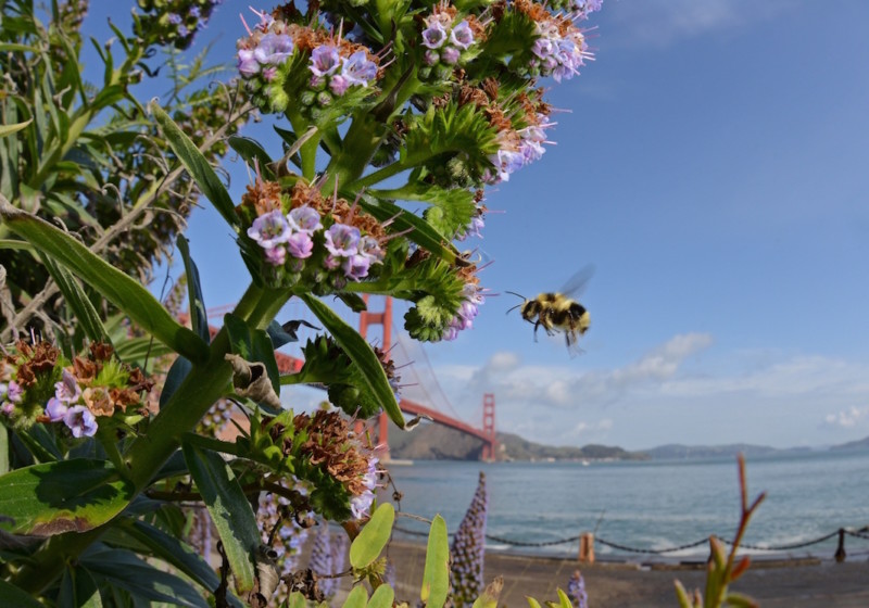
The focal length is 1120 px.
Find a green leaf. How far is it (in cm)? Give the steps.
Location: (226, 510)
Opposite edges: (189, 443), (252, 587)
Size in pixels = √((252 − 189)² + (587 − 443)²) = 157 px
Actual size ≈ 4.5 cm
Distance = focal length × actual size / size in pixels = 1120 × 4.5 / 157 = 32.1 cm
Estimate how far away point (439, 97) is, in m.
0.350
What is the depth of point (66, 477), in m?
0.318
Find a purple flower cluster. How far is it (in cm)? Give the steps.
Location: (302, 242)
Opposite edges: (248, 228), (382, 258)
Size in pixels = √((382 − 248)² + (258 − 228)²) = 137 px
Actual size ≈ 3.8 cm
Distance = focal length × actual size / size in pixels = 1120 × 3.8 / 137 = 31.1 cm
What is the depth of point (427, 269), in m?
0.350
